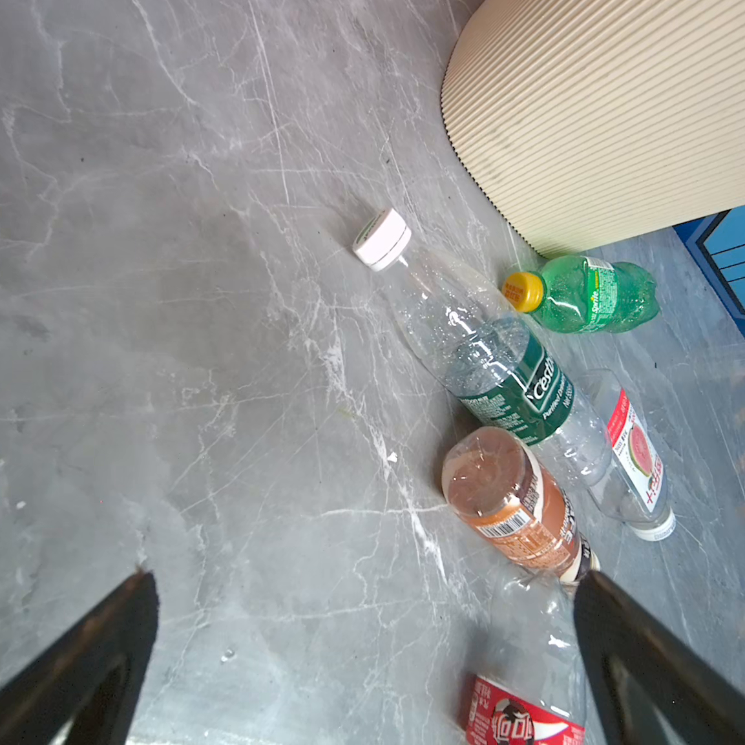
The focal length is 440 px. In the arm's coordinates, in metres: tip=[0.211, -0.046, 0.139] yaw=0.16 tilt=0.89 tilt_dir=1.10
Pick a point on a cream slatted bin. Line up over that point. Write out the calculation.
Cream slatted bin: pixel (648, 100)
Spot straight below the gripper: (190, 524)
Error right in the picture: about 0.213 m
Error up in the picture: about 0.223 m
Picture right, in the arm's axes = (cos(yaw), sin(yaw)) = (cos(0.16), sin(0.16)) = (0.987, 0.159)
Picture up, in the arm's axes = (-sin(yaw), cos(yaw)) = (-0.159, 0.987)
Move = error right * picture right + error up * picture up = 0.213 * (0.987, 0.159) + 0.223 * (-0.159, 0.987) = (0.175, 0.254) m
Target = tip + move = (0.211, -0.046) + (0.175, 0.254) = (0.386, 0.208) m
Distance to move = sqrt(0.175^2 + 0.254^2) = 0.308 m
Lined up before the move (within 0.02 m)? 0.308 >= 0.02, so no
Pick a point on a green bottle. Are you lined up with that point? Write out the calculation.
Green bottle: pixel (587, 294)
Spot straight below the gripper: (190, 524)
Error right in the picture: about 0.286 m
Error up in the picture: about 0.146 m
Picture right, in the arm's axes = (cos(yaw), sin(yaw)) = (cos(0.16), sin(0.16)) = (0.987, 0.159)
Picture up, in the arm's axes = (-sin(yaw), cos(yaw)) = (-0.159, 0.987)
Move = error right * picture right + error up * picture up = 0.286 * (0.987, 0.159) + 0.146 * (-0.159, 0.987) = (0.259, 0.190) m
Target = tip + move = (0.211, -0.046) + (0.259, 0.190) = (0.470, 0.144) m
Distance to move = sqrt(0.259^2 + 0.190^2) = 0.321 m
Lined up (within 0.02 m)? 0.321 >= 0.02, so no
